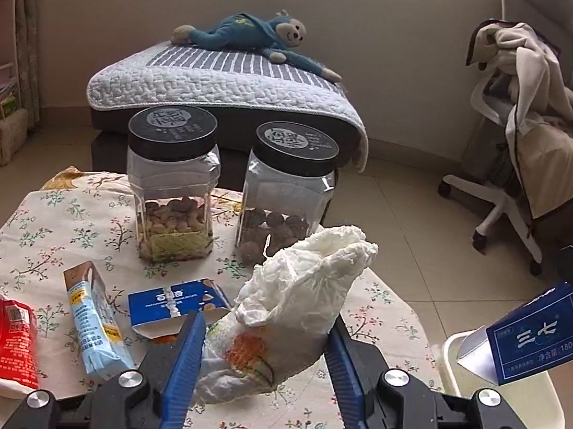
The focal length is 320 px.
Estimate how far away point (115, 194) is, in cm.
43.3
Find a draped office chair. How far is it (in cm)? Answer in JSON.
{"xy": [531, 138], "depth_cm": 66.5}
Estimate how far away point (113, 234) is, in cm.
39.1
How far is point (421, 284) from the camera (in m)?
0.808
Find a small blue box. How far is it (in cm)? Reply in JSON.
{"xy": [176, 305], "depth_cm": 30.4}
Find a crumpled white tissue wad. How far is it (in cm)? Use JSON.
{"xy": [296, 305], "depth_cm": 10.7}
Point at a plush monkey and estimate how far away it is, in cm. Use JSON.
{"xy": [248, 34], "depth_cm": 74.1}
